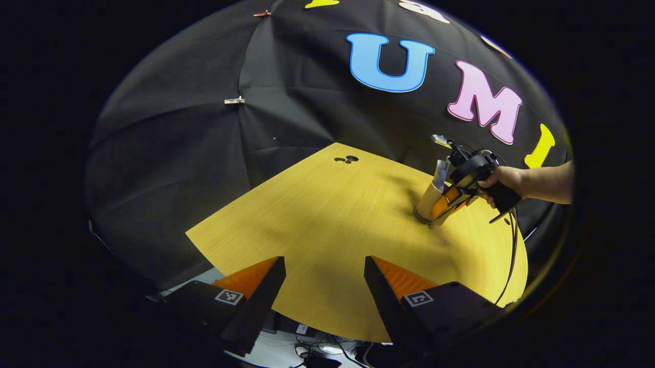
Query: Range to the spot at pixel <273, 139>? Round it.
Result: Roughly 69 centimeters.
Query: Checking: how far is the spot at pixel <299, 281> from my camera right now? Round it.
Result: Roughly 22 centimeters.
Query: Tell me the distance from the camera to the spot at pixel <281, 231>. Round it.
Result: Roughly 31 centimeters.
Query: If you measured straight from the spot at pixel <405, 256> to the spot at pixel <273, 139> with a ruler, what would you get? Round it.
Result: Roughly 71 centimeters.
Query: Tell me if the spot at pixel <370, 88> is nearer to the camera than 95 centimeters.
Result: Yes.
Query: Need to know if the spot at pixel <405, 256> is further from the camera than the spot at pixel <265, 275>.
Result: Yes.
